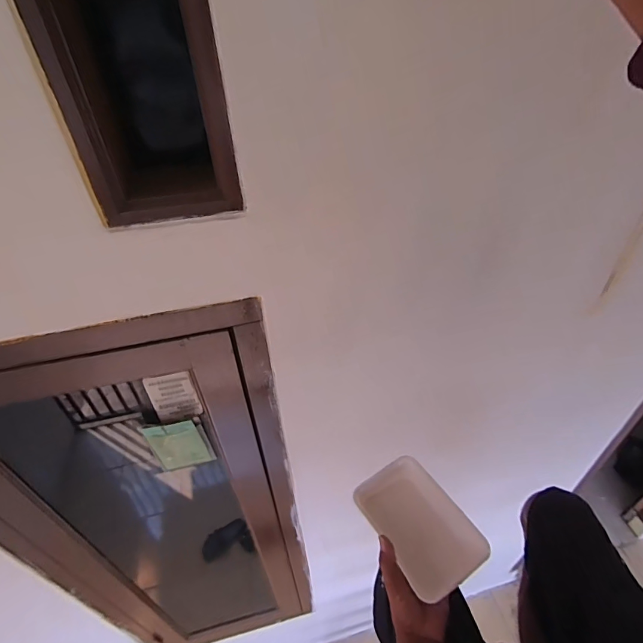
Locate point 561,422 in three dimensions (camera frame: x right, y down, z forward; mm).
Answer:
(670, 281, 1092)

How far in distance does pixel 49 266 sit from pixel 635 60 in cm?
58.3

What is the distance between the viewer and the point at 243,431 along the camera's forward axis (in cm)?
75.8

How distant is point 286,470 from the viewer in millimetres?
884

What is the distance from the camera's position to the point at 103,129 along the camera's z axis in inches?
16.39

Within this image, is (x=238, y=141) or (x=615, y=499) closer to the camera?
(x=238, y=141)

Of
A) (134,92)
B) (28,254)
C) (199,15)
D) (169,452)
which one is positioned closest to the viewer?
(199,15)

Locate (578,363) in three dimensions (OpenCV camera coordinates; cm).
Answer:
(67.4, 11.1, 103.0)

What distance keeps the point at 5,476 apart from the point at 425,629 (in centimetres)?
73.0

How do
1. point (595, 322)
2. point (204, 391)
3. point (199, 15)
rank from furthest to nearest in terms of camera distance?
point (595, 322) → point (204, 391) → point (199, 15)

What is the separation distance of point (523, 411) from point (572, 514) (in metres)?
0.535

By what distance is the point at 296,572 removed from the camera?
52.28 inches

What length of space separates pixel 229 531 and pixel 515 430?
6.369ft

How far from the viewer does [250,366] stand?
2.135 feet

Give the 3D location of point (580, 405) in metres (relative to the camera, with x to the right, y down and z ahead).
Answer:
(0.706, 0.229, 1.069)

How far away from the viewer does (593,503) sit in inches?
88.33

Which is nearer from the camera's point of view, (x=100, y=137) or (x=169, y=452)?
(x=100, y=137)

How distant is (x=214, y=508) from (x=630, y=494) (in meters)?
2.397

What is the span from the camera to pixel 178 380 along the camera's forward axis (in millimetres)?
648

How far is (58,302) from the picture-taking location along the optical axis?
510mm

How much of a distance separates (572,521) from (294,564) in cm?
94.0

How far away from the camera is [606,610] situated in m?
0.533

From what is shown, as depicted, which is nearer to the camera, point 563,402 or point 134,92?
point 134,92
